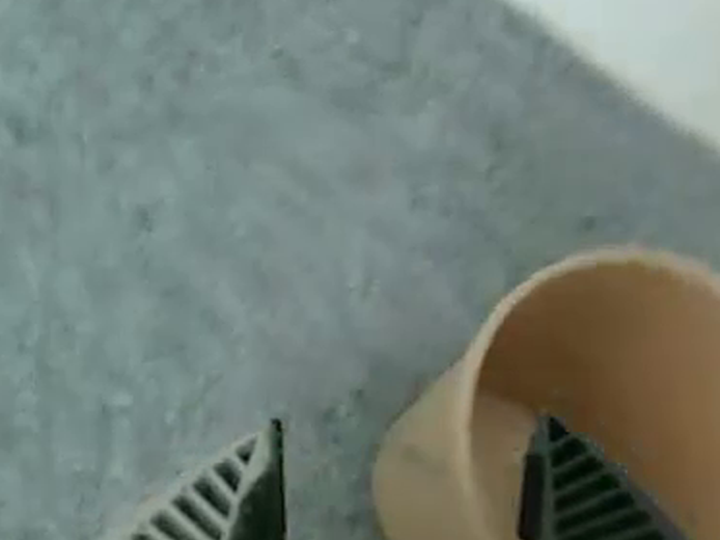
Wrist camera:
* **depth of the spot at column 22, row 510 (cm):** 22
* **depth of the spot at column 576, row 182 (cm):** 29
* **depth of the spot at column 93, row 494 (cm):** 22
